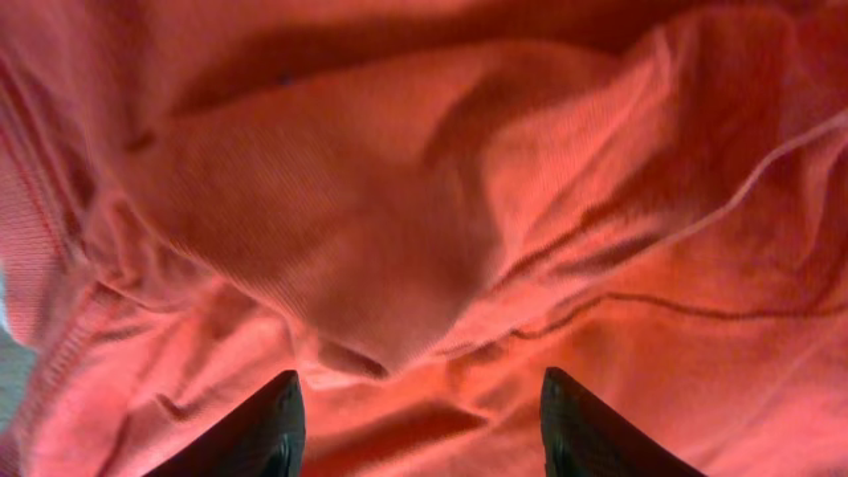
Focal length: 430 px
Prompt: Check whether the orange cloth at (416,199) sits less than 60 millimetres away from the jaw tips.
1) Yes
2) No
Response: 1)

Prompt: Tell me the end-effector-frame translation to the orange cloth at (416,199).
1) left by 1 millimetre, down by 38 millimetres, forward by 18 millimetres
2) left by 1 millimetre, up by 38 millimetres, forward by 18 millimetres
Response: 2)

